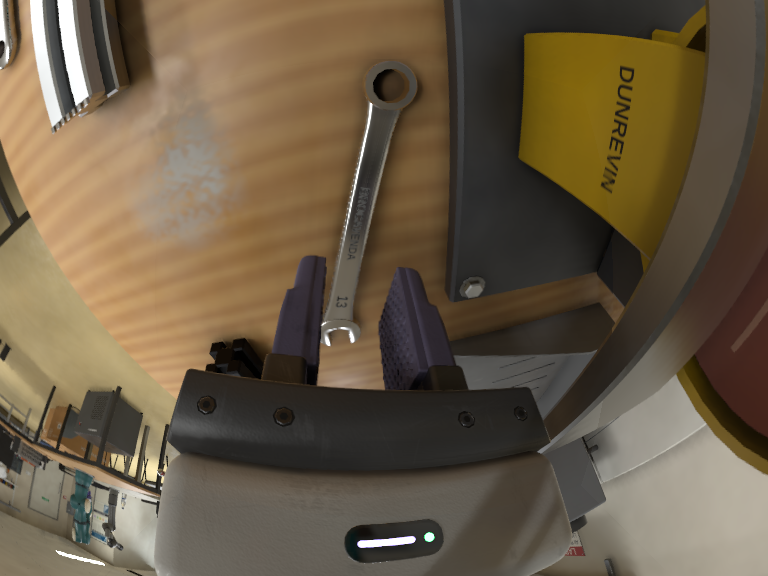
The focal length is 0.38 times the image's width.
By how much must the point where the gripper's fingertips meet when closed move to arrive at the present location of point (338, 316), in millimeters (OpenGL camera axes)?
(-15, -15, -49)

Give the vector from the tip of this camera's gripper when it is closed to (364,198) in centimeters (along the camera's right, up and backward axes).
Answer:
(0.4, 4.4, 0.1)

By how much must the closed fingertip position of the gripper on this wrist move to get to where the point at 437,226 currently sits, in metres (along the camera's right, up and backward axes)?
(0.042, 0.036, -0.023)

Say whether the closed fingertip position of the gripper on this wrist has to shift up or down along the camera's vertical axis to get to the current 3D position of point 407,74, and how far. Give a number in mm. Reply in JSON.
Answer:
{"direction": "up", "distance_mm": 86}

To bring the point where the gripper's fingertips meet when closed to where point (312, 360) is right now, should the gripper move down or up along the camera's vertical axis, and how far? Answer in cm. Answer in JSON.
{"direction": "down", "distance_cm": 1.7}

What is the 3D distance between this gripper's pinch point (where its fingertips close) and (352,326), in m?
0.061

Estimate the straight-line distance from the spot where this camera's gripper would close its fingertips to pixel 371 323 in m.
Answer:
0.070

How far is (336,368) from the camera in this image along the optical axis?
22.7 centimetres

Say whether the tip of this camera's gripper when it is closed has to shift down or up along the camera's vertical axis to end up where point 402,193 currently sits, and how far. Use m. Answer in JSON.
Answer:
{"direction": "up", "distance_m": 0.049}

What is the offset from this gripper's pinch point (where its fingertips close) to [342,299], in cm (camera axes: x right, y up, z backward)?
(-1.1, -0.4, -4.0)

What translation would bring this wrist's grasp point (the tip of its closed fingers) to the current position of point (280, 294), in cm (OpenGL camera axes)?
(-4.9, -0.1, -3.7)

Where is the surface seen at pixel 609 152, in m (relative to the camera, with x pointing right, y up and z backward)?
(0.069, 0.041, -0.063)

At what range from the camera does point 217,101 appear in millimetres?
92

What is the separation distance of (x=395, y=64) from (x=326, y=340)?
166 mm

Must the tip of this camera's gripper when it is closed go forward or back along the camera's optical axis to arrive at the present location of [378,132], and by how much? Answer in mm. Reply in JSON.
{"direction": "back", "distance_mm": 21}

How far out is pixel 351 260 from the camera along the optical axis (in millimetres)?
153

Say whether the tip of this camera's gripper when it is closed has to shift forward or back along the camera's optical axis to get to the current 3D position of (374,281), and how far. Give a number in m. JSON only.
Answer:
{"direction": "forward", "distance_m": 0.042}

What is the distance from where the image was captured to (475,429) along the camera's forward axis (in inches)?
2.50
